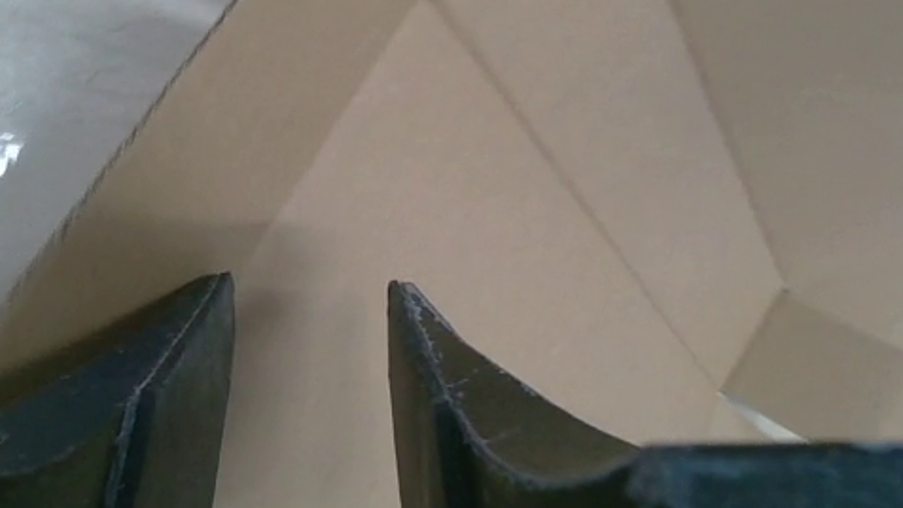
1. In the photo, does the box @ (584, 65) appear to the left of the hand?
No
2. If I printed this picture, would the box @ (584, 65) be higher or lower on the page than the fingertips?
Higher
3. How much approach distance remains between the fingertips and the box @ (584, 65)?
9.3 cm
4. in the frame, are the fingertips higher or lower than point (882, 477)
Higher
